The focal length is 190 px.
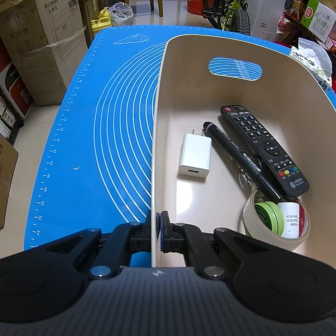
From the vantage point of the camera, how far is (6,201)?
0.629 metres

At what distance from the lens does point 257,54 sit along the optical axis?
20.9cm

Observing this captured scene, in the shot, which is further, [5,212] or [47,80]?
[47,80]

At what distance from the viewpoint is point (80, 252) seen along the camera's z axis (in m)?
0.066

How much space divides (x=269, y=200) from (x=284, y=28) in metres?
1.386

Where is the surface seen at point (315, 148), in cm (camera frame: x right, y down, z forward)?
(19.2, -2.6, 19.7)

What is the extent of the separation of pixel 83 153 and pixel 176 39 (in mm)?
188

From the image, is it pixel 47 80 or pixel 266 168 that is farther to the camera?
pixel 47 80

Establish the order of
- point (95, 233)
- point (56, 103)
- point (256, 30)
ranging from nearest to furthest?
point (95, 233) → point (56, 103) → point (256, 30)

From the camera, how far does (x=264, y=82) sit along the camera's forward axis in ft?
0.802

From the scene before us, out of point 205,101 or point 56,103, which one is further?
point 56,103

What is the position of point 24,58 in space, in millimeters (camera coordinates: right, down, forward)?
(-651, -505, 594)

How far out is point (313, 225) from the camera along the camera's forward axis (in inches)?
7.25

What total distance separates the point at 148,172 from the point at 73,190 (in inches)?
3.84

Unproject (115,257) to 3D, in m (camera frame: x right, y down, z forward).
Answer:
(-0.020, 0.034, 0.066)

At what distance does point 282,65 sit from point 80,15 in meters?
1.076

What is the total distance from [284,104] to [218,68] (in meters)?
0.165

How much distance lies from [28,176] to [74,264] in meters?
0.878

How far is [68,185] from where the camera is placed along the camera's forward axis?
0.224 meters

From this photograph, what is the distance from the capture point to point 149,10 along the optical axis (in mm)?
1633

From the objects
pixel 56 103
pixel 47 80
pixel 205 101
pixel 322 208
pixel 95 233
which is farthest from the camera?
pixel 56 103

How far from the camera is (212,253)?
0.231 ft

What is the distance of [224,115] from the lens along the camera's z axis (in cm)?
26.6
